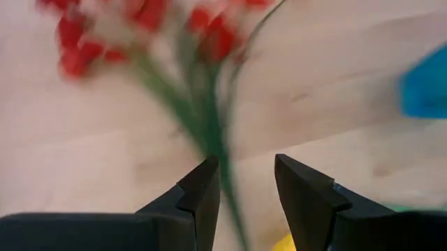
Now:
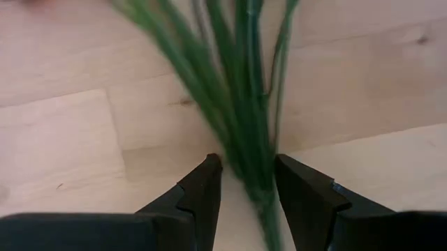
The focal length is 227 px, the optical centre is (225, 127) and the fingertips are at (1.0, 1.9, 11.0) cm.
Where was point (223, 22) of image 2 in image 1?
[197, 90]
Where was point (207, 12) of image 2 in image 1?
[188, 85]
